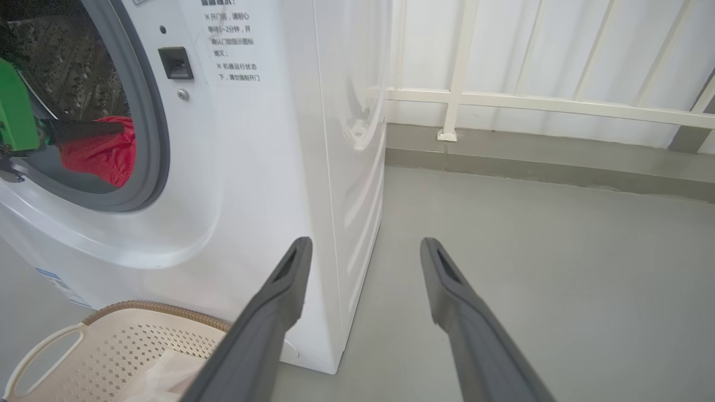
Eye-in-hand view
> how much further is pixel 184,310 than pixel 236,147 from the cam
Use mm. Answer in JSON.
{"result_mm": 205}
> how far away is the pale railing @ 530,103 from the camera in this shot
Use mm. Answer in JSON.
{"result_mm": 987}
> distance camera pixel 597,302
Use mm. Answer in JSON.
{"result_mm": 592}
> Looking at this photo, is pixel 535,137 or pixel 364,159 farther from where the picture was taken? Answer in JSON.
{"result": "pixel 535,137"}
